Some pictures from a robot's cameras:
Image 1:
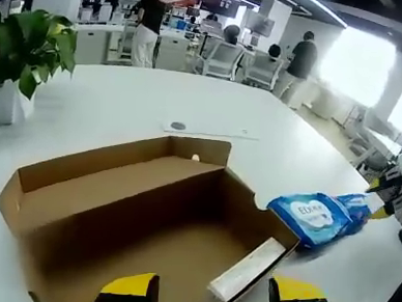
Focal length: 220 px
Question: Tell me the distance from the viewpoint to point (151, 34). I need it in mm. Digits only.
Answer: 2321

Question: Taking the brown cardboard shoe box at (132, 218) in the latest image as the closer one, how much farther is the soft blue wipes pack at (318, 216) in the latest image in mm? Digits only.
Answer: 108

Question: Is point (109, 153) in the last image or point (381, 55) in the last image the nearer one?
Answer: point (109, 153) in the last image

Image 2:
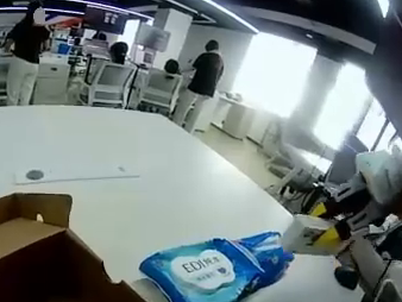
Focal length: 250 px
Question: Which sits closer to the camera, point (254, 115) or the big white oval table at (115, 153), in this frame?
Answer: big white oval table at (115, 153)

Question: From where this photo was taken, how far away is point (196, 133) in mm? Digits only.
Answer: 3881

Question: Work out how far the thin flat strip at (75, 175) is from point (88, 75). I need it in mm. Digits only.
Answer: 2683

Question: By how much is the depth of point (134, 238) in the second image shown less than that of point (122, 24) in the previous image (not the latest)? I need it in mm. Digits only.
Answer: 3717

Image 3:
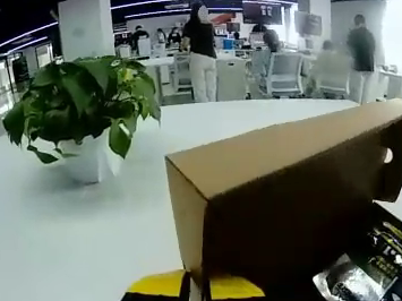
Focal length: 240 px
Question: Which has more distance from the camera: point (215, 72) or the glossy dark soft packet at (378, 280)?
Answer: point (215, 72)

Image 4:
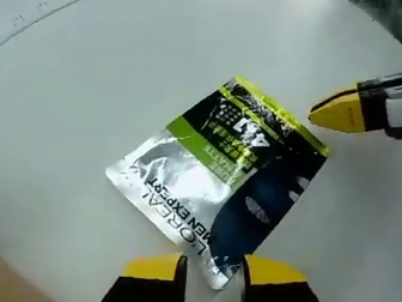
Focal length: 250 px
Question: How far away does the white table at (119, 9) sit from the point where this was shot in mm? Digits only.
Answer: 277

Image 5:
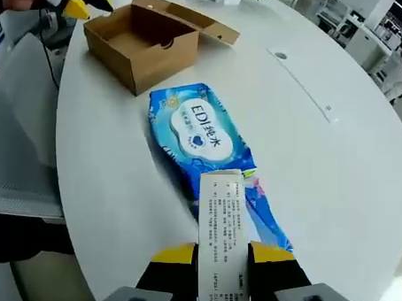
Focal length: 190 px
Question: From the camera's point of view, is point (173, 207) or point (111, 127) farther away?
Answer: point (111, 127)

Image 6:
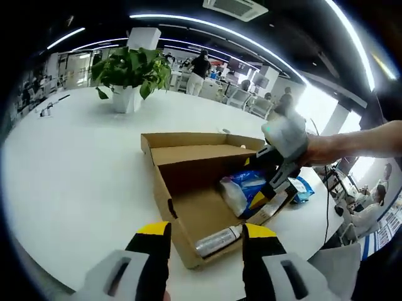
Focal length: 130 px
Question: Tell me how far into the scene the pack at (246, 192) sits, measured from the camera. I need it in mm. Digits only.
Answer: 269

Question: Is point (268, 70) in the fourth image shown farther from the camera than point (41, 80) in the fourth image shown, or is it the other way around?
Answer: point (268, 70) in the fourth image shown

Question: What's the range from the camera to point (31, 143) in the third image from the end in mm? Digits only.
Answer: 186

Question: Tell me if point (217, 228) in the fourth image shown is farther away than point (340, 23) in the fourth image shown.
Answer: No

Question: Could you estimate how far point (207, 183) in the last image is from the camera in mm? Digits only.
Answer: 306

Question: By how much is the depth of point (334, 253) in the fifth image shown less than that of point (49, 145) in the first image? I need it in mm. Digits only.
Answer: 157

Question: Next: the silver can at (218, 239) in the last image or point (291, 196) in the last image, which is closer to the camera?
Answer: silver can at (218, 239) in the last image

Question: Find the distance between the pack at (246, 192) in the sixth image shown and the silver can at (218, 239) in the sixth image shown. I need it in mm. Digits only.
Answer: 119

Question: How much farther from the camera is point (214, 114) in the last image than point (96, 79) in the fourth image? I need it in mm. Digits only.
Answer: 520

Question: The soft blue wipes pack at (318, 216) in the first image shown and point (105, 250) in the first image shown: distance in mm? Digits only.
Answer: 370

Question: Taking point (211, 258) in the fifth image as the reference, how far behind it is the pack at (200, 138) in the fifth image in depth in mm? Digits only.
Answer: 173

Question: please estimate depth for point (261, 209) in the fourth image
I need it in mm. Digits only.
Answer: 188

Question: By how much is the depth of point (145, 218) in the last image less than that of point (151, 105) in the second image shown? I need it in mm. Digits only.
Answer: 2950

